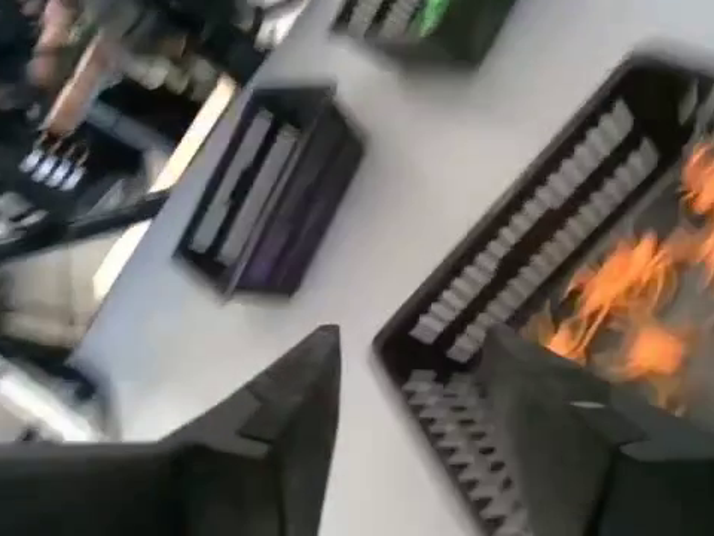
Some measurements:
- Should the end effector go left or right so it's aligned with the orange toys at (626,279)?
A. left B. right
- B
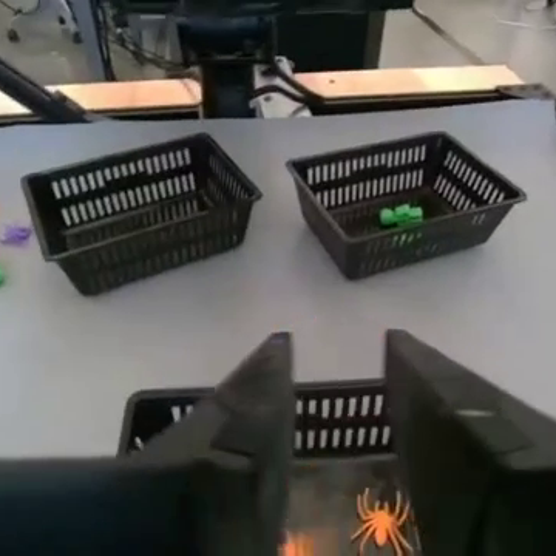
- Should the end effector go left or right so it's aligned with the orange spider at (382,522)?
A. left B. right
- B
